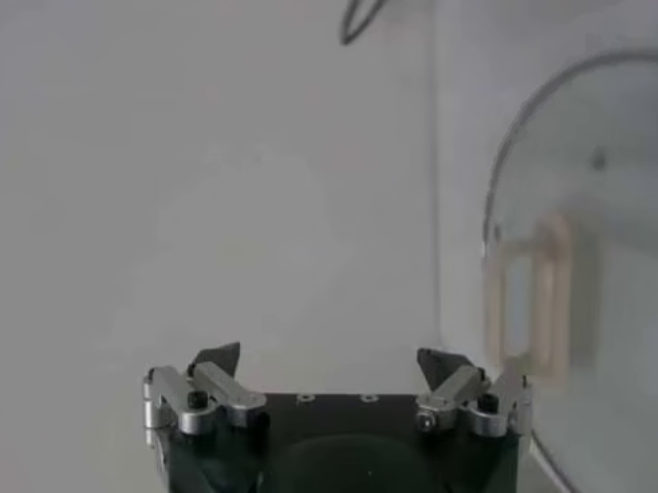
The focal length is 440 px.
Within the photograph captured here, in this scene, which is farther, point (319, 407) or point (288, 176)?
point (288, 176)

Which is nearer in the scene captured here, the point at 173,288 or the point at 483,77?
the point at 483,77

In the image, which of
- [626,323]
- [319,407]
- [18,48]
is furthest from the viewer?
[18,48]

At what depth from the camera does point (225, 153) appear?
0.494 m

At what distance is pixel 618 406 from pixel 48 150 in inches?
21.93

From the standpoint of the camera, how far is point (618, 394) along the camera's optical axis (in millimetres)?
265

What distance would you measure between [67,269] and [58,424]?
0.210 m

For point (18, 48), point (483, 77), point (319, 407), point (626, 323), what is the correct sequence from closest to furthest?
point (319, 407) → point (626, 323) → point (483, 77) → point (18, 48)

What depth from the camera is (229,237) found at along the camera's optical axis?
20.39 inches

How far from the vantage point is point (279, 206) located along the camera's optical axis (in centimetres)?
51.7

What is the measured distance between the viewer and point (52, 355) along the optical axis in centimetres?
52.3

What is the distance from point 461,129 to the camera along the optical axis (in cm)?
44.4

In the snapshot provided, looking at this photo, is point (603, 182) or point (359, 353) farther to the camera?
point (359, 353)

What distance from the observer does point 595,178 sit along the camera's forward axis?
0.261 metres

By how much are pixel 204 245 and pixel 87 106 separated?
7.73 inches

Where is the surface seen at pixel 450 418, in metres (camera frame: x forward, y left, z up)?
(0.153, -0.042, -0.059)

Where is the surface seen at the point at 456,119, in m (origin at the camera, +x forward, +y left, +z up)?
(0.455, -0.129, 0.129)

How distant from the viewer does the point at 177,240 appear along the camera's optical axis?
511 mm

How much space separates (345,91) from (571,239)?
0.315 meters

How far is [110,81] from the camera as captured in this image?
46.0 cm

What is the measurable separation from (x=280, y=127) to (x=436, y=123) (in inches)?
6.96

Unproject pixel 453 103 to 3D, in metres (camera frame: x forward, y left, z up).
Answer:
(0.454, -0.126, 0.145)

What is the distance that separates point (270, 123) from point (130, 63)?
16.0 centimetres
